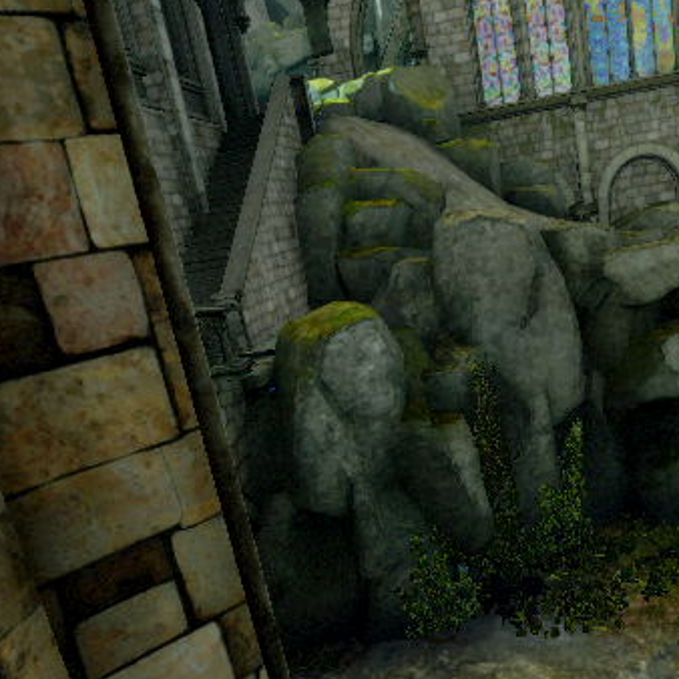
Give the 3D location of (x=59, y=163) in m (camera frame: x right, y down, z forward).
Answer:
(-1.12, -0.71, 2.86)

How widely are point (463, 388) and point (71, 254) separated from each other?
11684 millimetres

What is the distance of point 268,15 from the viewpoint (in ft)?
206

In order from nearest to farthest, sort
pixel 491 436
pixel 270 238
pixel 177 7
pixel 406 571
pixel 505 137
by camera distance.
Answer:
pixel 406 571 < pixel 491 436 < pixel 270 238 < pixel 177 7 < pixel 505 137

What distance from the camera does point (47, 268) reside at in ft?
9.37

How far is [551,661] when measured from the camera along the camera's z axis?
38.2ft

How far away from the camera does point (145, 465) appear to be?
3089 millimetres

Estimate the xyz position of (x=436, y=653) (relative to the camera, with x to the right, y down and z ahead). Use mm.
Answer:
(2041, 6449, 12625)

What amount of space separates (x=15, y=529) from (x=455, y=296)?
12.6 metres

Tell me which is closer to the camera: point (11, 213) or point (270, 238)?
point (11, 213)

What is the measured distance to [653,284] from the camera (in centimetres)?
1438

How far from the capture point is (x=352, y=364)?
42.2 ft

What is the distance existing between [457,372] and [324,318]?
3.13 metres

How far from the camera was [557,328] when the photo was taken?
14.3m

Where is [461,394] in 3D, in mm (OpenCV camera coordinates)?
(2738, 1245, 13821)

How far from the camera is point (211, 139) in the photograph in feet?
68.9

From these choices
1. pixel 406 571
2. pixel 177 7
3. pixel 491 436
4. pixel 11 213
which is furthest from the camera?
pixel 177 7

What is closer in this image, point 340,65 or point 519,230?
point 519,230

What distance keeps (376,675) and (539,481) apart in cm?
557

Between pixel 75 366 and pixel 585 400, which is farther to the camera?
pixel 585 400

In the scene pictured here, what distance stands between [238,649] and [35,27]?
299 cm

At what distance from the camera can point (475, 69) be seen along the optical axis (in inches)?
1082

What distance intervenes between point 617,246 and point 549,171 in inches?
442
